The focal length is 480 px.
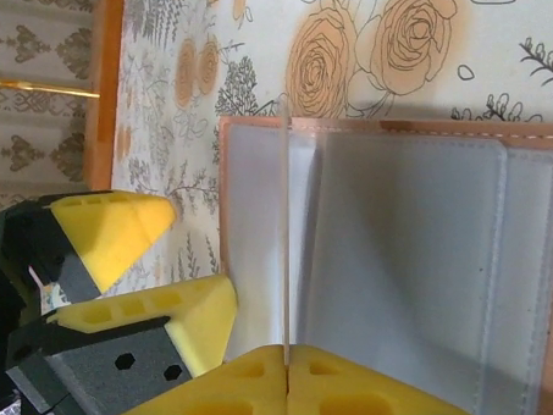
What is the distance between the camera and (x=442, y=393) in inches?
3.92

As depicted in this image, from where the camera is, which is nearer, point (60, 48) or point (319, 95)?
point (319, 95)

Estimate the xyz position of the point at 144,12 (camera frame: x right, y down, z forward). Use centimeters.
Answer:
(-10.8, -15.9, 38.3)

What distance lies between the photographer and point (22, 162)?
0.63 m

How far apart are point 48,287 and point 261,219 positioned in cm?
15.6

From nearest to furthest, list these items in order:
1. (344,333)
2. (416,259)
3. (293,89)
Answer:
(416,259) < (344,333) < (293,89)

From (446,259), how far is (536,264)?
2.0cm

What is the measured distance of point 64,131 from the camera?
65.1 cm

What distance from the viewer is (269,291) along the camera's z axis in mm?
165

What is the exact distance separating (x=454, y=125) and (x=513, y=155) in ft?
0.05

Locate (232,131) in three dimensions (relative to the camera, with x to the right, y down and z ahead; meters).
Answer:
(-0.017, -0.030, 0.189)

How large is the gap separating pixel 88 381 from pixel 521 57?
5.69 inches

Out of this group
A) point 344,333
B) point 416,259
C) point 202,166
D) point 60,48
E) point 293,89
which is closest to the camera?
point 416,259

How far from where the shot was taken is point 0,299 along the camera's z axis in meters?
0.20

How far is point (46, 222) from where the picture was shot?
0.808 feet

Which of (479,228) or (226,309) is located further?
(226,309)

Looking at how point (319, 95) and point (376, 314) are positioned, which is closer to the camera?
point (376, 314)

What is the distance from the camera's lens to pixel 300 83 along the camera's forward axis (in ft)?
0.51

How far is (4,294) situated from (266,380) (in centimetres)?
16.7

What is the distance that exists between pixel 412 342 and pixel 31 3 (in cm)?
67.5

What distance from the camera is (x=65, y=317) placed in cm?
15.7

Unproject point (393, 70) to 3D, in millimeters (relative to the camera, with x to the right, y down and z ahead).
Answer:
(29, -34, 115)

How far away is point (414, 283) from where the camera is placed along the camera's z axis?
10.6 centimetres
